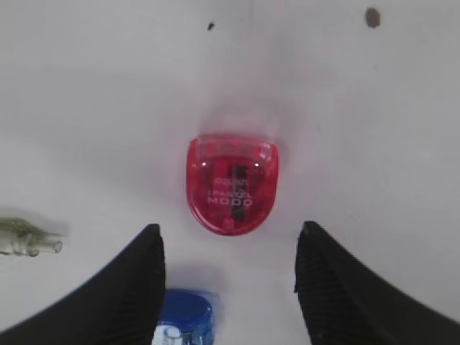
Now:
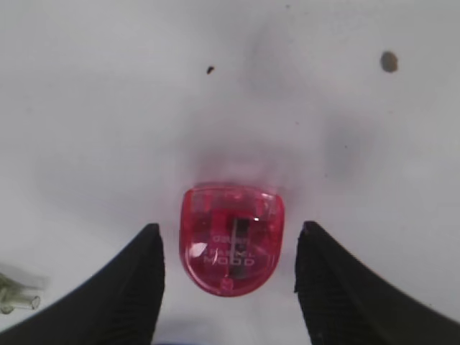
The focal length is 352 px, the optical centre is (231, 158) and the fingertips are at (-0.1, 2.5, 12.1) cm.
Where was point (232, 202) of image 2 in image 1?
[232, 150]
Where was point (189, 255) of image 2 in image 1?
[194, 197]
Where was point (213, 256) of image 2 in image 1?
[216, 197]
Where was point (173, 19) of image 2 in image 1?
out of view
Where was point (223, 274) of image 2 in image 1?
[225, 214]
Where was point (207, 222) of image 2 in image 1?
[210, 167]
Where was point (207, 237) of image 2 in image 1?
[210, 180]
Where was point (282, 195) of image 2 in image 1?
[277, 144]
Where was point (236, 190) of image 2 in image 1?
[236, 140]
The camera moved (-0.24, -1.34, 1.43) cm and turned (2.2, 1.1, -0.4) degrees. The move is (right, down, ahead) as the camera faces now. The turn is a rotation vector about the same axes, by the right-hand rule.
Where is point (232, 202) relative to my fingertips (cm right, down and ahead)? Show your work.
In image 1: (232, 150)
Lens distortion: small
Without the rotation = (232, 150) rotated by (-2.2, -1.1, 0.4) degrees = (225, 164)
Shift in y = 164 - 202 = -38 px
Pixels from centre = 164 - 158 = 6 px
Depth = (focal length × move down - pixels from centre × move ahead) / shift = (352 × (-1.34) - 6 × 1.43) / (-38) = (-471.68 - 8.58) / (-38) = -480.26 / (-38) = 12.6 cm
Right of the camera = (x - centre x) × depth / focal length = (232 - 231) × 12.6 / 352 = 0.0 cm
Down from the camera = (y - centre y) × depth / focal length = (202 - 158) × 12.6 / 352 = 1.6 cm
Offset = (right, down, depth) - fingertips = (0.0, 1.6, 12.6) - (-0.1, 2.5, 12.1) = (0.1, -0.9, 0.5) cm
Between the fingers? maybe
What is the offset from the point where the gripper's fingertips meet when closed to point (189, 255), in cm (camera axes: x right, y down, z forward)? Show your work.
In image 1: (194, 197)
Lens distortion: small
Without the rotation = (194, 197) rotated by (-2.2, -1.1, 0.4) degrees = (187, 211)
Shift in y = 211 - 255 = -44 px
Pixels from centre = 211 - 158 = 53 px
Depth = (focal length × move down - pixels from centre × move ahead) / shift = (352 × (-1.34) - 53 × 1.43) / (-44) = (-471.68 - 75.79) / (-44) = -547.47 / (-44) = 12.4 cm
Right of the camera = (x - centre x) × depth / focal length = (189 - 231) × 12.4 / 352 = -1.5 cm
Down from the camera = (y - centre y) × depth / focal length = (255 - 158) × 12.4 / 352 = 3.4 cm
Offset = (right, down, depth) - fingertips = (-1.5, 3.4, 12.4) - (-0.1, 2.5, 12.1) = (-1.4, 0.9, 0.3) cm
Between the fingers? yes
